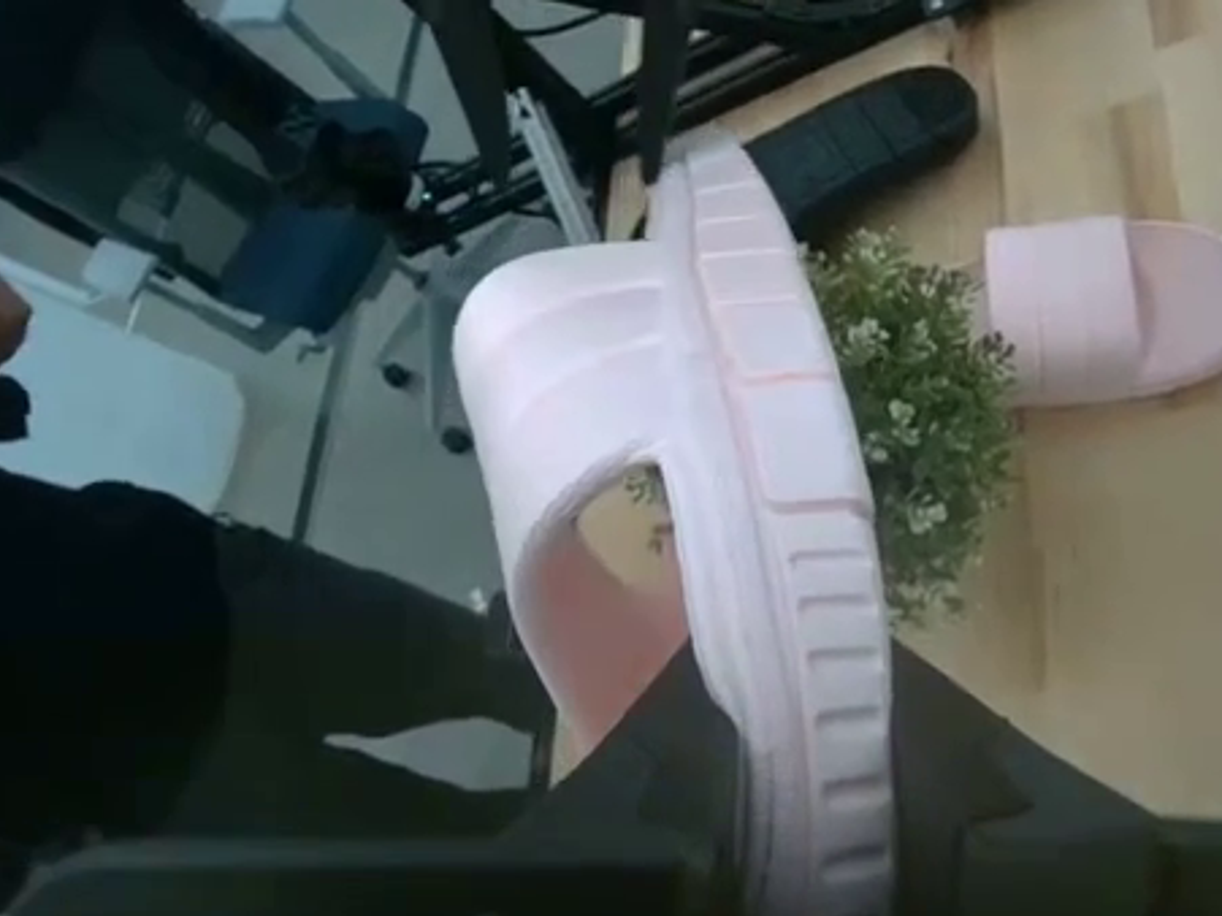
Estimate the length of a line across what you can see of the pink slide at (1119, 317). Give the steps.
Real span ≈ 9.4 cm
Endpoints: (1110, 218), (1127, 396)
Apparent span = sqrt((1127 - 1110)^2 + (396 - 218)^2) = 179 px
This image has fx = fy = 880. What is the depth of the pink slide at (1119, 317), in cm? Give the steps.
Depth = focal length * real span / apparent span = 880 * 9.4 / 179 = 46.2 cm
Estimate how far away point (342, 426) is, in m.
2.57
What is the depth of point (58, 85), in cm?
174.3
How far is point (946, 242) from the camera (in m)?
0.56
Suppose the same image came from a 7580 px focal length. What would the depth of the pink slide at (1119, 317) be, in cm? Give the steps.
Depth = focal length * real span / apparent span = 7580 * 9.4 / 179 = 398.1 cm
